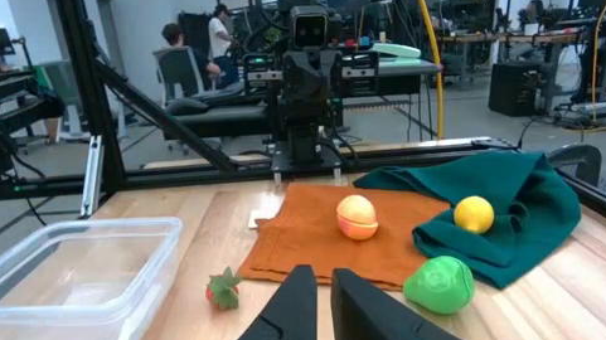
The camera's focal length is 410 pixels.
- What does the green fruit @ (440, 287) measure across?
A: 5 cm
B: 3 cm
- A
